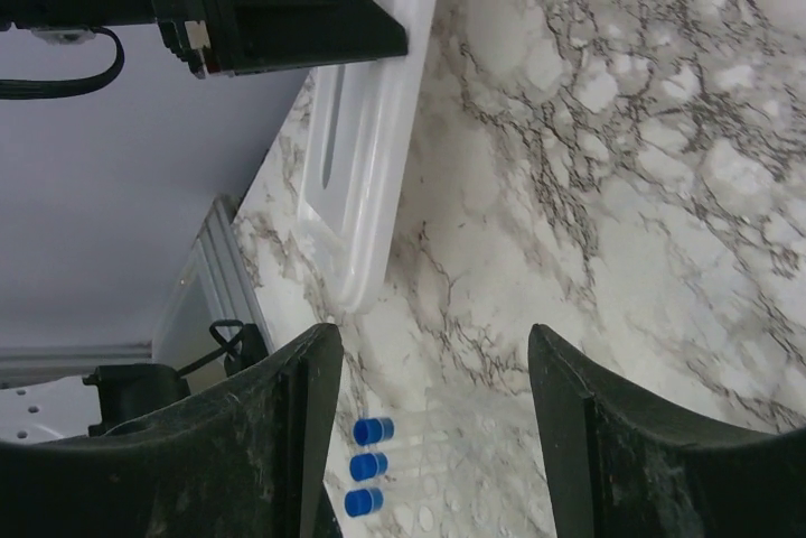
Operator: To get the blue cap at pixel (363, 499) onto the white lid, is the required image direction down or up?
Robot: Up
Operator: Is the claw hovering to the right of the white lid?
Robot: Yes
Operator: hand right of the blue cap at pixel (363, 499)?
Robot: Yes
